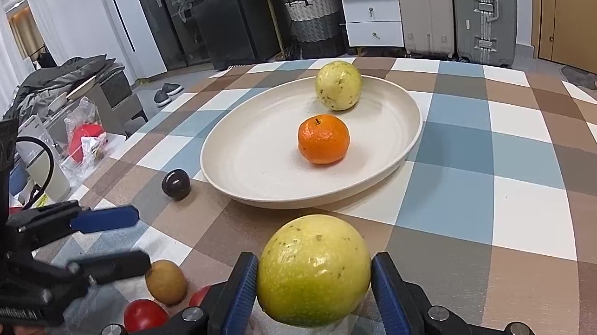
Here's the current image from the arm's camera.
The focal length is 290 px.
- pixel of the large yellow-green fruit: (314, 271)
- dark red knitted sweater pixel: not visible
- width (the orange): 1.8 in
- dark plum in view: yes
